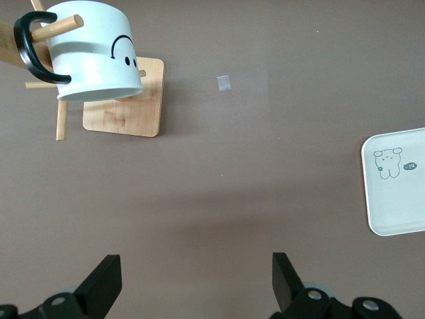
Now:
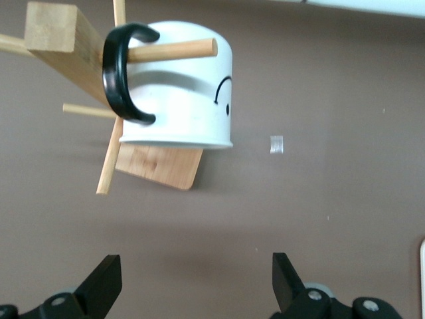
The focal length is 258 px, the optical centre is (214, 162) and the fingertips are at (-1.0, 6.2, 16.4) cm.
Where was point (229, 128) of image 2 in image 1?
[134, 75]
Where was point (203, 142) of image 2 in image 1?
[110, 88]
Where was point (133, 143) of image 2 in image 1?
[65, 98]
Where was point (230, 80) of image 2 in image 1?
[127, 38]
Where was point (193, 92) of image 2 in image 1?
[92, 53]
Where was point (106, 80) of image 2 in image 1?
[23, 58]
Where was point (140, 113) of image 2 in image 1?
[58, 76]
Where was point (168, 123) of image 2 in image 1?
[82, 79]
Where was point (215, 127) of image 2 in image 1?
[117, 76]
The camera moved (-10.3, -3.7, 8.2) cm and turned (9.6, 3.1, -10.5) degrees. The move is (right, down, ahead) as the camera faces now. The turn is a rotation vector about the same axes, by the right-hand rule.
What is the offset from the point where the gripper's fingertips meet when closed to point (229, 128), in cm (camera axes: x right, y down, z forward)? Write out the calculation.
In image 1: (134, 75)
Lens distortion: small
Without the rotation = (134, 75) rotated by (-9.6, -3.1, 10.5) degrees = (135, 106)
Disparity in x = 135 - 229 = -94 px
Pixels from centre = 135 - 214 = -79 px
Depth = (focal length * move right - pixels from centre * move ahead) / disparity = (258 * (-10.3) - (-79) * 8.2) / (-94) = (-2657.4 - (-647.8)) / (-94) = -2009.6 / (-94) = 21.4 cm
Right of the camera = (x - centre x) * depth / focal length = (229 - 214) * 21.4 / 258 = 1.2 cm
Down from the camera = (y - centre y) * depth / focal length = (128 - 162) * 21.4 / 258 = -2.8 cm
From the fingertips = (right, down, depth) - fingertips = (1.2, -2.8, 21.4) - (-1.0, 6.2, 16.4) = (2.2, -9.0, 5.0) cm
Between the fingers? no
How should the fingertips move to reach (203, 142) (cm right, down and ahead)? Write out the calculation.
In image 1: (110, 88)
Lens distortion: small
Without the rotation = (110, 88) rotated by (-9.6, -3.1, 10.5) degrees = (109, 113)
Disparity in x = 109 - 203 = -94 px
Pixels from centre = 109 - 214 = -105 px
Depth = (focal length * move right - pixels from centre * move ahead) / disparity = (258 * (-10.3) - (-105) * 8.2) / (-94) = (-2657.4 - (-861)) / (-94) = -1796.4 / (-94) = 19.1 cm
Right of the camera = (x - centre x) * depth / focal length = (203 - 214) * 19.1 / 258 = -0.8 cm
Down from the camera = (y - centre y) * depth / focal length = (142 - 162) * 19.1 / 258 = -1.5 cm
From the fingertips = (right, down, depth) - fingertips = (-0.8, -1.5, 19.1) - (-1.0, 6.2, 16.4) = (0.2, -7.7, 2.7) cm
Between the fingers? no
